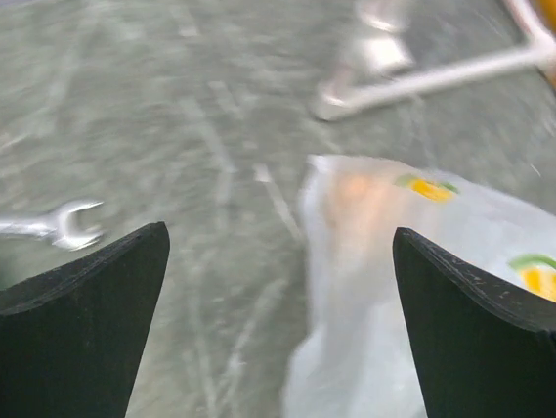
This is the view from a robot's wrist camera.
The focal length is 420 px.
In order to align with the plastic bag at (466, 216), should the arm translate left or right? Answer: right
